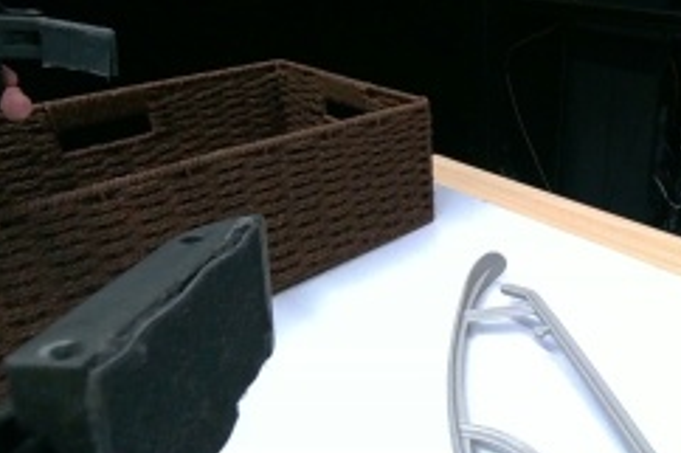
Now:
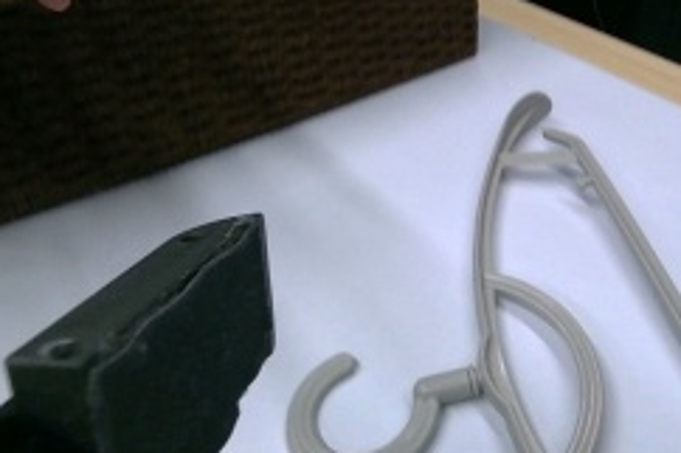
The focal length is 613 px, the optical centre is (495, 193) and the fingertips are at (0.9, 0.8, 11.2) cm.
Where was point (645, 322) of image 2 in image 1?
out of view
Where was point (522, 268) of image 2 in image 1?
[490, 418]
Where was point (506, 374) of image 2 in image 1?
out of view
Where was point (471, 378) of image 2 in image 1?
out of view
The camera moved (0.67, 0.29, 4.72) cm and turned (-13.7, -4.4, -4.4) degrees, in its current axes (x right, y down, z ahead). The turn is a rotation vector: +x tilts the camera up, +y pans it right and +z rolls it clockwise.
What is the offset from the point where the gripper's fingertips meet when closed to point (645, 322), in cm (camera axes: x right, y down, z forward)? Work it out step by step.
In image 1: out of view, so can't triangulate
Depth: about 30.7 cm
Right of the camera = (x - centre x) * depth / focal length = (645 - 495) * 30.7 / 613 = 7.5 cm
Down from the camera = (y - centre y) * depth / focal length = (322 - 193) * 30.7 / 613 = 6.5 cm
From the fingertips = (right, down, depth) - fingertips = (7.5, 6.5, 30.7) - (0.9, 0.8, 11.2) = (6.6, 5.7, 19.5) cm
Would closing now pinch that exact spot? no
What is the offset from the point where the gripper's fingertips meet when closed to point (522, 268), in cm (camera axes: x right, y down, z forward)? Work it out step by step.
In image 1: (490, 418)
Lens distortion: small
Without the rotation = (490, 418) rotated by (13.7, 4.4, 4.4) degrees = (525, 263)
Shift in y = 263 - 268 = -5 px, too small to triangulate
Depth: about 33.6 cm
Right of the camera = (x - centre x) * depth / focal length = (522 - 495) * 33.6 / 613 = 1.5 cm
Down from the camera = (y - centre y) * depth / focal length = (268 - 193) * 33.6 / 613 = 4.1 cm
From the fingertips = (right, down, depth) - fingertips = (1.5, 4.1, 33.6) - (0.9, 0.8, 11.2) = (0.6, 3.3, 22.4) cm
Would closing now pinch that exact spot? no
